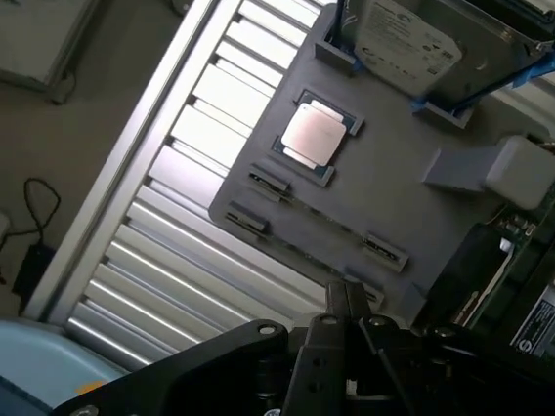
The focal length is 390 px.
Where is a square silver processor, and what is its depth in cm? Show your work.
Pixel: (314, 135)
Endpoints: (298, 161), (328, 109)
Size in pixels = √((328 - 298)² + (161 - 109)²) = 60 px
Real size ≈ 4.8 cm
Distance from the camera = focal length · real size / size in pixels = 390 · 4.8 / 60 = 31.2 cm
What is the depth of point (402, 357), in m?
0.088
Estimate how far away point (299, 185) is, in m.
0.320
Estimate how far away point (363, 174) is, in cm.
31.9
